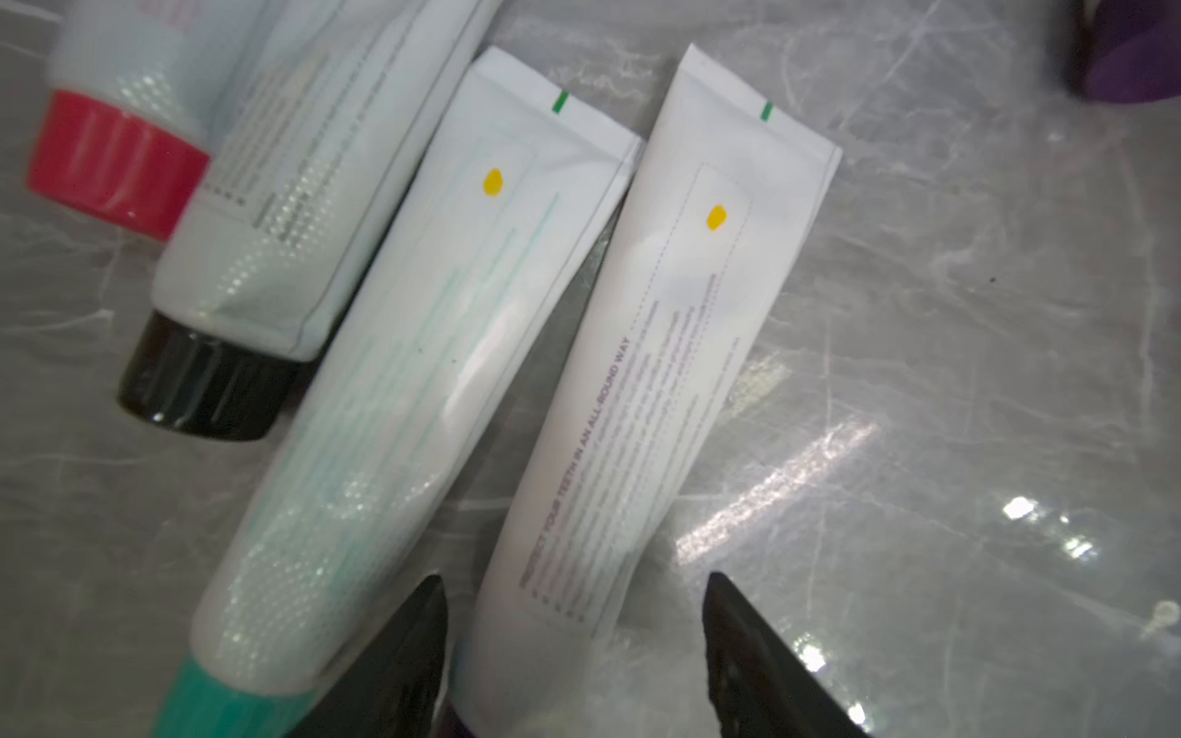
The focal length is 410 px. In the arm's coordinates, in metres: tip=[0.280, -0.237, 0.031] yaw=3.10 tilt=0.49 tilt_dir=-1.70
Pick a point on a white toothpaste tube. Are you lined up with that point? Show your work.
White toothpaste tube: at (735, 170)
Going straight down, the gripper lands at: (581, 596)
Offset right in the image ≈ 0.040 m
Offset up in the image ≈ 0.096 m
Image right, in the arm's axes = (cos(yaw), sin(yaw)) = (cos(3.10), sin(3.10)) = (-0.999, 0.042)
Image up, in the arm's axes = (-sin(yaw), cos(yaw)) = (-0.042, -0.999)
Move = offset right · image right + offset up · image up = 0.040 · (-0.999, 0.042) + 0.096 · (-0.042, -0.999) = (-0.044, -0.094) m
New position = tip + move = (0.280, -0.237) + (-0.044, -0.094) = (0.236, -0.331) m
Length of the move = √((-0.044)² + (-0.094)²) = 0.104 m
Lined up (within 0.02 m)? 0.104 ≥ 0.02, so no
